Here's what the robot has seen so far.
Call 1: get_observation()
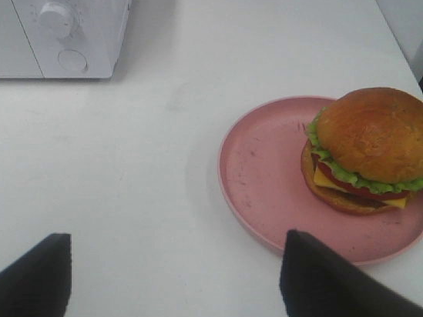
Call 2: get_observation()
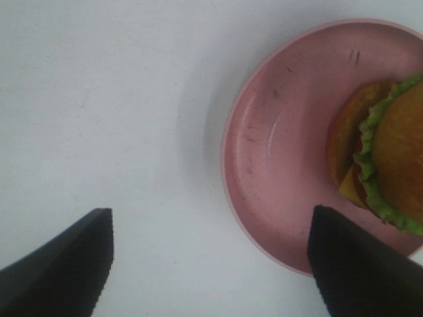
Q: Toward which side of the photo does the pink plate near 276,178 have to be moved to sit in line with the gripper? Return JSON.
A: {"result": "left"}
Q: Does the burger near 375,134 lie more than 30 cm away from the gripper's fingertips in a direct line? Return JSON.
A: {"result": false}
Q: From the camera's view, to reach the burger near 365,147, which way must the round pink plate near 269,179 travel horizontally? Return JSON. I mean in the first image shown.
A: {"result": "right"}
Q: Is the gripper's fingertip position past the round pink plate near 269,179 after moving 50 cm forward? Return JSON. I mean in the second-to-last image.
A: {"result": true}
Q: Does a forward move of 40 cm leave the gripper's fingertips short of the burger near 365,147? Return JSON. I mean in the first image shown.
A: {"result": false}
